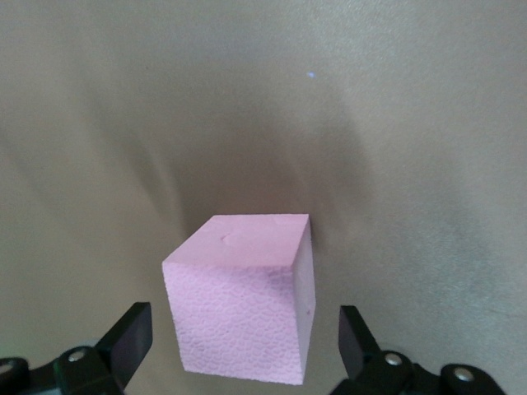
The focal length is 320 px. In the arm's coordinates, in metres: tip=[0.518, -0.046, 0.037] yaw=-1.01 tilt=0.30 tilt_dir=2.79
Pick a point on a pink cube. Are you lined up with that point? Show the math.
Pink cube: at (244, 299)
Going straight down, the gripper lands at: (246, 321)
Error right in the image ≈ 0.006 m
Error up in the image ≈ 0.026 m
Image right, in the arm's axes = (cos(yaw), sin(yaw)) = (cos(-1.01), sin(-1.01)) = (0.532, -0.847)
Image up, in the arm's axes = (-sin(yaw), cos(yaw)) = (0.847, 0.532)
Move = error right · image right + error up · image up = 0.006 · (0.532, -0.847) + 0.026 · (0.847, 0.532) = (0.025, 0.009) m
Goal = tip + move = (0.518, -0.046) + (0.025, 0.009) = (0.543, -0.037) m
Distance to move = √(0.025² + 0.009²) = 0.027 m
Lined up (within 0.02 m)? 0.027 ≥ 0.02, so no
